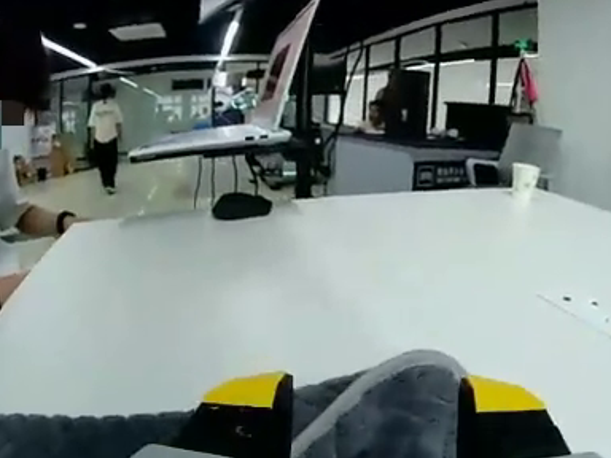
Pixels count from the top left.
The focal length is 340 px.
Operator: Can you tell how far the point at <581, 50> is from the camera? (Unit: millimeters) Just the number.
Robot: 1580
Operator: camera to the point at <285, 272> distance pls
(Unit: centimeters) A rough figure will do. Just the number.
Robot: 46
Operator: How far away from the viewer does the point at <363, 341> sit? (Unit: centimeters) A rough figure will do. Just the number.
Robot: 34
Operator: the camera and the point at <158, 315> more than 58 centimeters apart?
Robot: No.
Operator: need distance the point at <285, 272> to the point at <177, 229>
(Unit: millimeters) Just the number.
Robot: 186
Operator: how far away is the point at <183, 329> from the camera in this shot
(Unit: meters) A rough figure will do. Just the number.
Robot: 0.29
